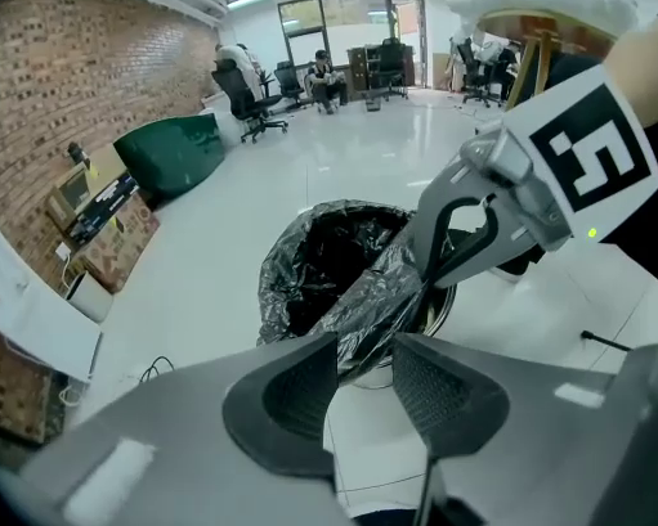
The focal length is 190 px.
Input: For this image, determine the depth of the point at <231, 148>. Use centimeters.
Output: The z-distance from the camera to the point at <231, 148> is 229.9 centimeters.
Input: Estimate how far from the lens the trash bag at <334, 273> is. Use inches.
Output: The camera is separated from the trash bag at <334, 273> by 13.0 inches.
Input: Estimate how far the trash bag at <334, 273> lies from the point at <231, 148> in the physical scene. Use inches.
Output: Measured point to point, the point at <231, 148> and the trash bag at <334, 273> are 112.2 inches apart.
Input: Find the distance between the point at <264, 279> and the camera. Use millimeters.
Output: The estimated depth of the point at <264, 279> from the camera is 257 millimeters.
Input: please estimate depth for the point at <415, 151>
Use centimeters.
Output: Looking through the camera, the point at <415, 151> is about 110.0 centimeters away.
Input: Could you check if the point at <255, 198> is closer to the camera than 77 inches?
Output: Yep.
